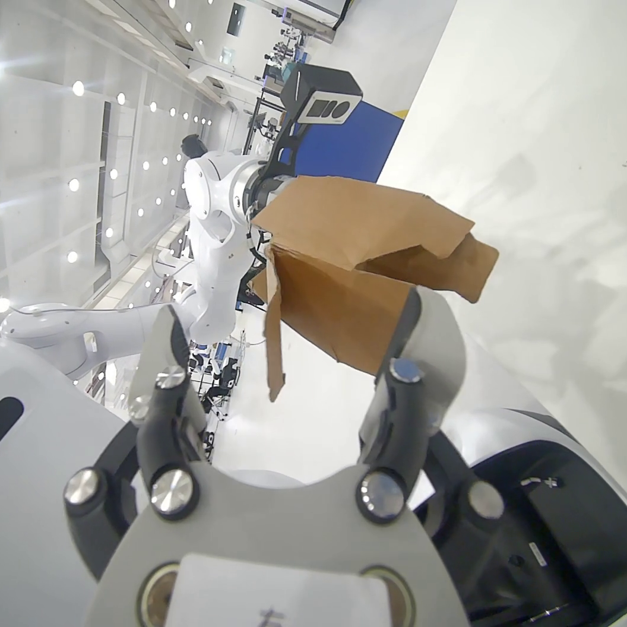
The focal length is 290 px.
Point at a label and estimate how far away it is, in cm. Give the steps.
Pixel: (221, 593)
Edges: (173, 590), (386, 590)
Size in pixels = 386 - 173 = 213 px
True size ≈ 3.5 cm
Depth = focal length × true size / size in pixels = 290 × 3.5 / 213 = 4.8 cm
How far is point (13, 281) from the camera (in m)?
4.29
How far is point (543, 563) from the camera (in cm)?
46.5
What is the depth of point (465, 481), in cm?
6.9
